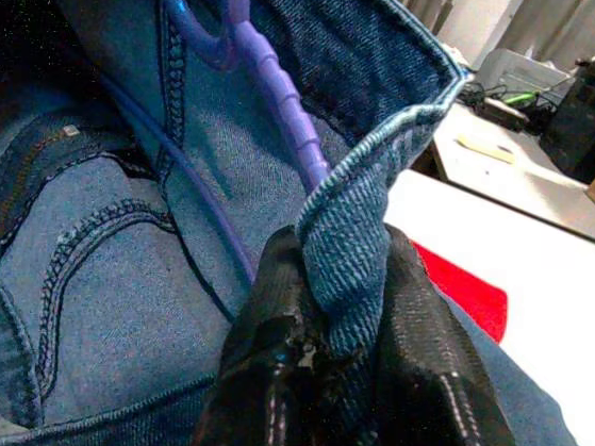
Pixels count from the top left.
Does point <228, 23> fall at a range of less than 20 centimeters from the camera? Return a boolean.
true
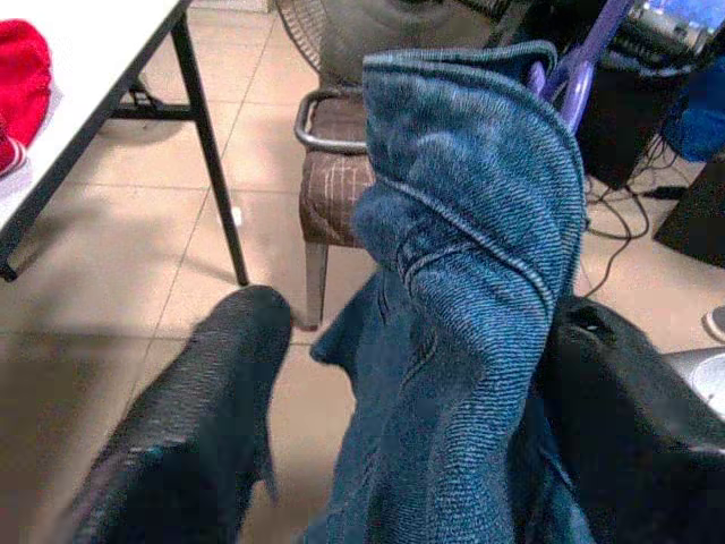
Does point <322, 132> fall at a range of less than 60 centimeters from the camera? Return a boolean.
false
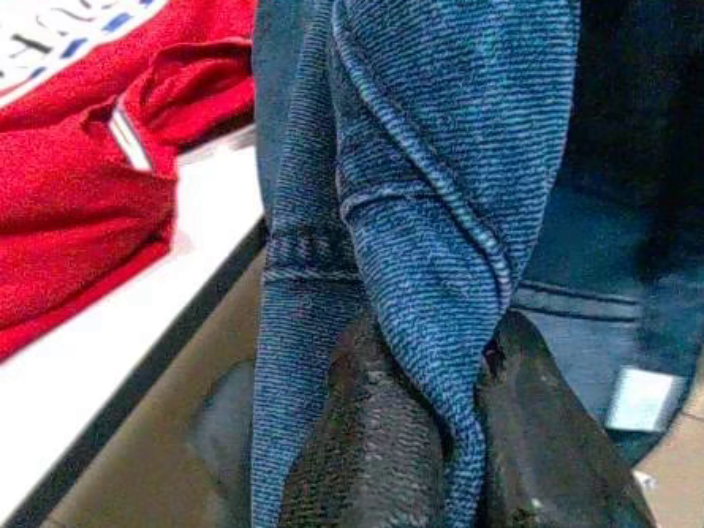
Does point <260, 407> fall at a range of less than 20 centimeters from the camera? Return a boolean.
true
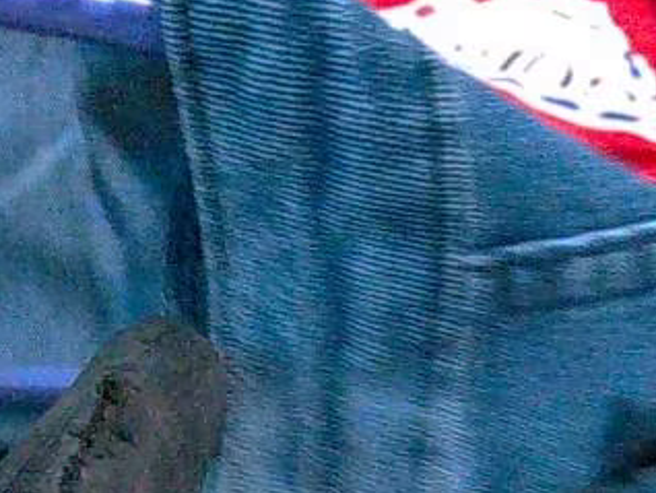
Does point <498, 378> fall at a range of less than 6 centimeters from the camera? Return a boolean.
false
